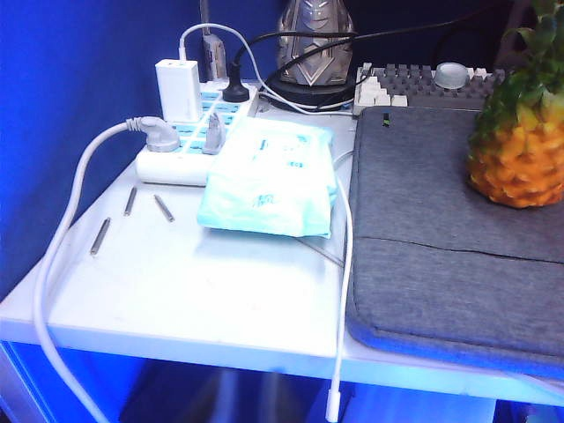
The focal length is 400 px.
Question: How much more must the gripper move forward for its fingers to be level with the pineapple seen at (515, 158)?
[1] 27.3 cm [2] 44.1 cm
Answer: [1]

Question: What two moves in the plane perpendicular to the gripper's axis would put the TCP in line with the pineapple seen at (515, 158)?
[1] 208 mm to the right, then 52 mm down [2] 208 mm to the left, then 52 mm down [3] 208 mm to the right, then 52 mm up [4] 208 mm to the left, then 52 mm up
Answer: [1]

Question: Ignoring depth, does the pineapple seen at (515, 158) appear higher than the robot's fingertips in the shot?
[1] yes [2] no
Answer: [1]

